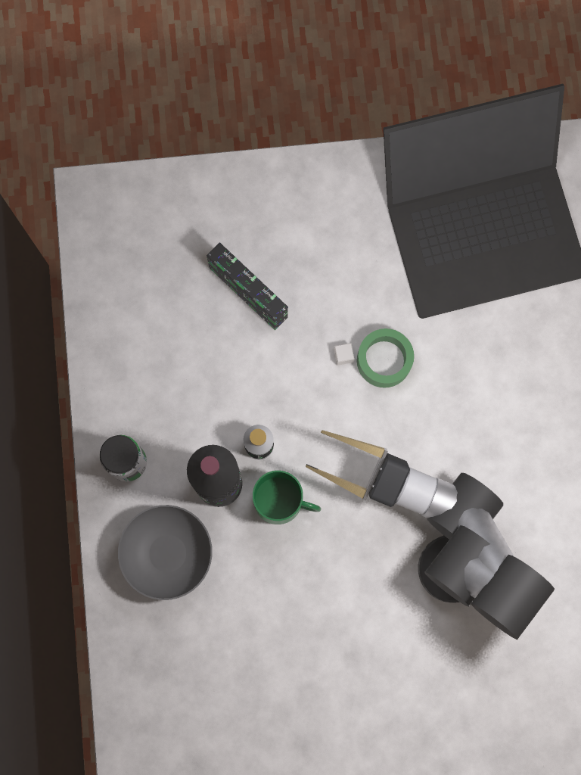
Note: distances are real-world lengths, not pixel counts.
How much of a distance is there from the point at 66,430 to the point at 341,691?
111.6 centimetres

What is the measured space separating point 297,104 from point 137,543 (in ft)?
4.609

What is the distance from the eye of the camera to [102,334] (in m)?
2.400

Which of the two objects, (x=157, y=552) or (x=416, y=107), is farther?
(x=416, y=107)

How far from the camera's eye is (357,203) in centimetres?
244.9

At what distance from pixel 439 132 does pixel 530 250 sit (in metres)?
0.306

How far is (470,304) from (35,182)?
1322 mm

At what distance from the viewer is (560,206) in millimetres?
2439

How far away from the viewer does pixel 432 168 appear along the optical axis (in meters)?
2.372

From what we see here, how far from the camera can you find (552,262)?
7.936ft

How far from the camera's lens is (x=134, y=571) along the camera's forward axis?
230.0 centimetres

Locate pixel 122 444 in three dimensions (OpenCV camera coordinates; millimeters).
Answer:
(-302, 102, 2232)

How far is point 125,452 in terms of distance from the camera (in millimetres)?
2230

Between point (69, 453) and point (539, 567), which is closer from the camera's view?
point (539, 567)

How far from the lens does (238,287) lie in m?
2.338

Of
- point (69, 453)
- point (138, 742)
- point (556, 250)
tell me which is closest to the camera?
point (138, 742)

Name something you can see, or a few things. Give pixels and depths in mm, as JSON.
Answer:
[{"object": "box", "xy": [247, 286], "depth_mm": 2324}]

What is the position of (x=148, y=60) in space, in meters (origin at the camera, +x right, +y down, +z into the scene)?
(-0.370, -0.853, 3.246)
